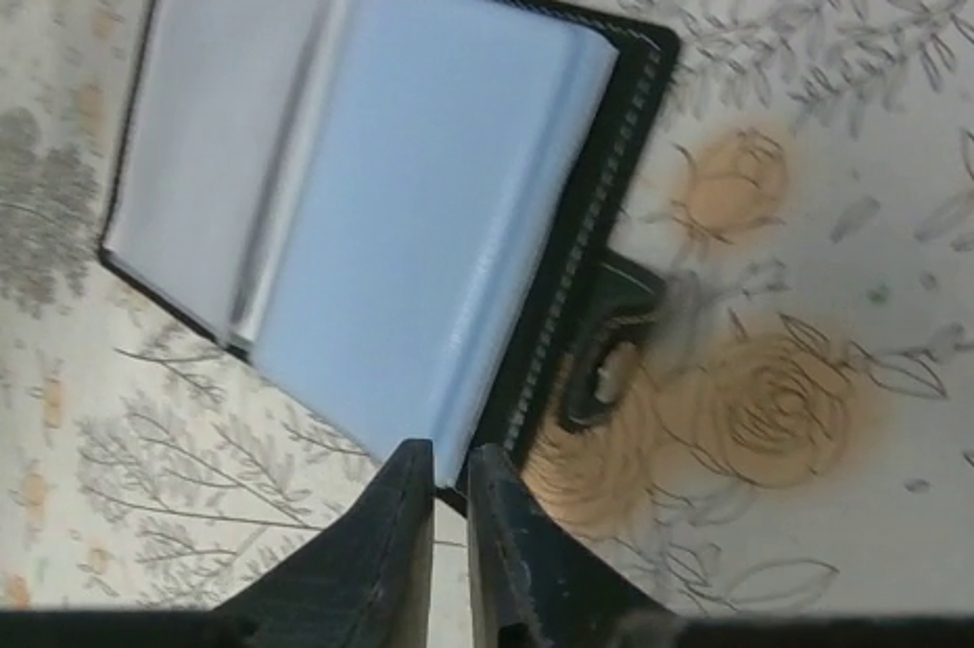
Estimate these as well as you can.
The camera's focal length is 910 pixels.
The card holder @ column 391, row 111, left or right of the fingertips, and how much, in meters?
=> Left by 0.013 m.
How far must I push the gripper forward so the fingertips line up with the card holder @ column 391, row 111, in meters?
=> 0.085 m.
